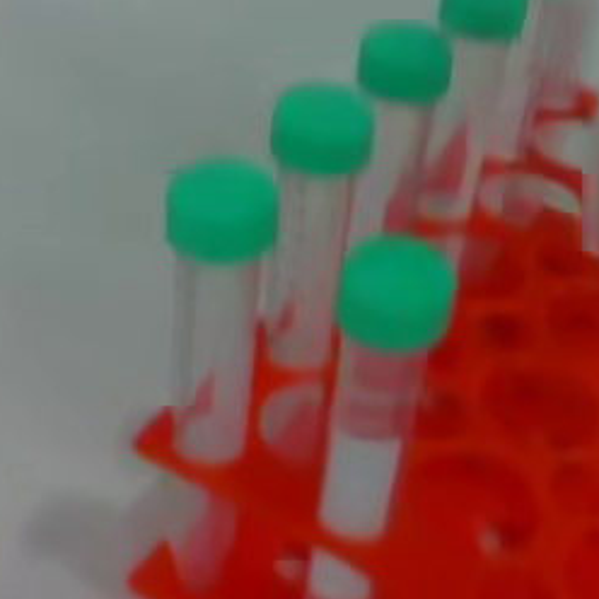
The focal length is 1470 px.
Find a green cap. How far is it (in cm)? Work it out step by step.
Pixel: (402, 283)
Edge pixels: (385, 352), (408, 238)
Apparent size = √((408 - 385)² + (352 - 238)²) = 116 px
Physical size ≈ 2.1 cm
Distance from the camera = focal length × physical size / apparent size = 1470 × 2.1 / 116 = 26.6 cm
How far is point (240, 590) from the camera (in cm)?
32.9
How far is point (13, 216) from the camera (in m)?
0.432
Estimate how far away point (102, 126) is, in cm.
47.5
